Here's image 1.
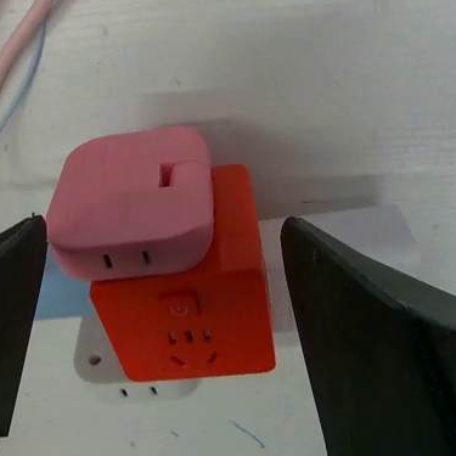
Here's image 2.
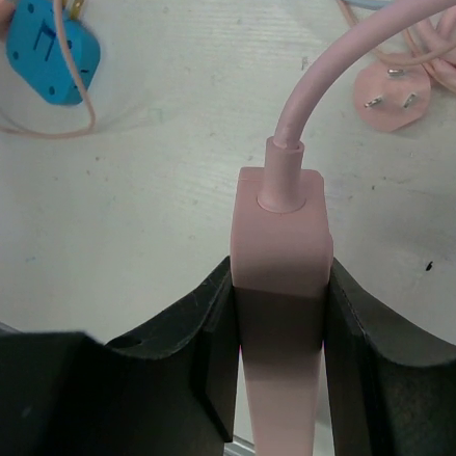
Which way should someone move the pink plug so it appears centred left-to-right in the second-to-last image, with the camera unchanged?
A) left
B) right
B

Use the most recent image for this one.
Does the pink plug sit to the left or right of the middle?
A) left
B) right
B

